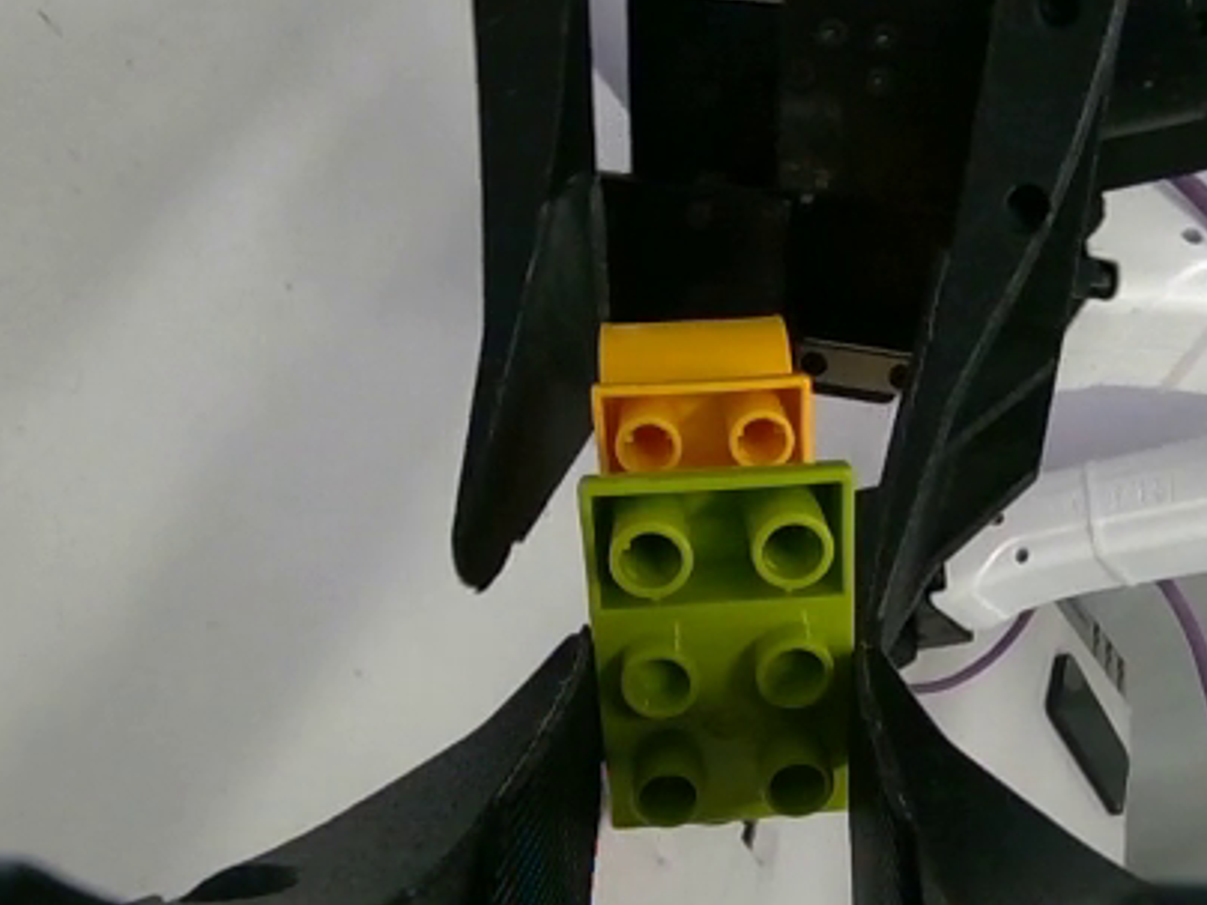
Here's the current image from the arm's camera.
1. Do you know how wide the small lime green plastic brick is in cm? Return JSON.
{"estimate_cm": 3.0}
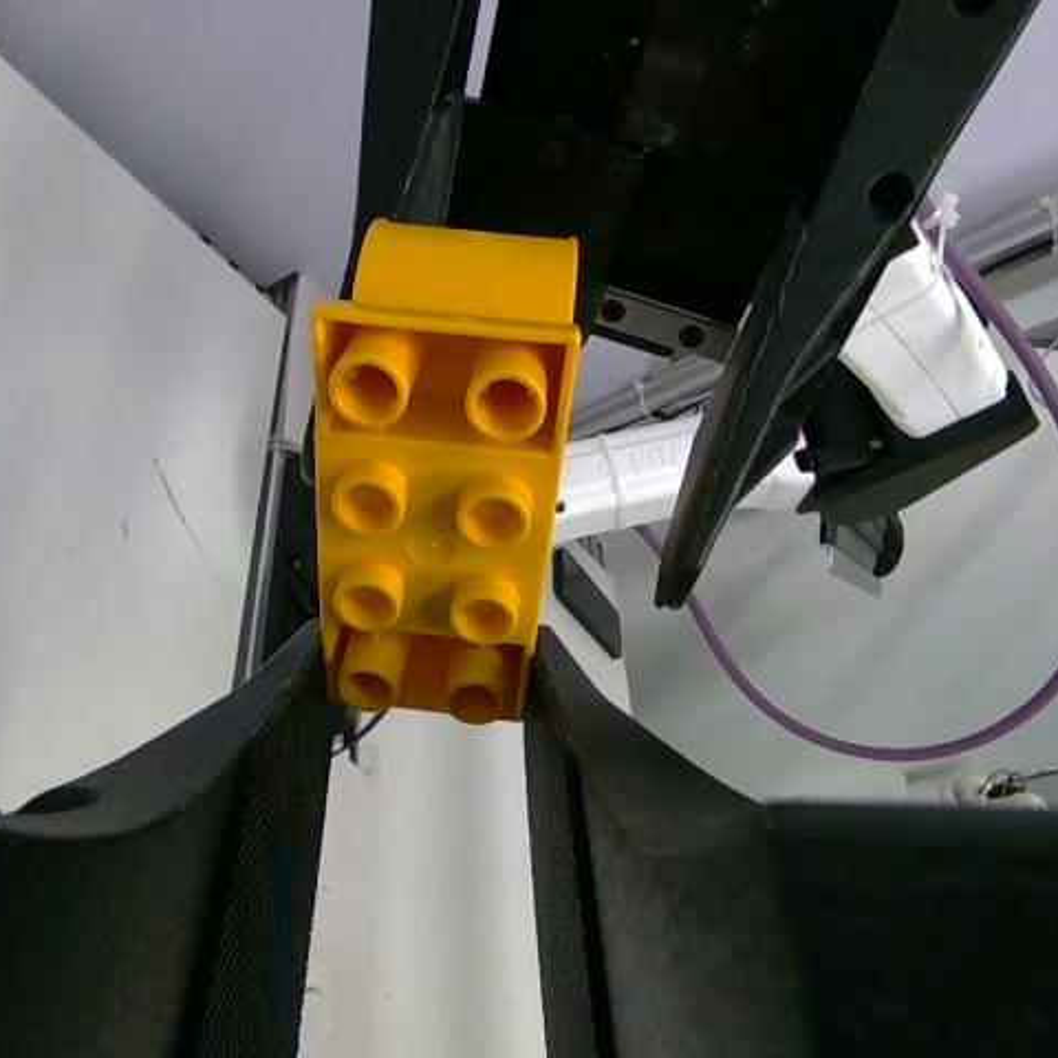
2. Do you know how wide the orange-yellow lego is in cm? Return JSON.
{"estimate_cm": 3.1}
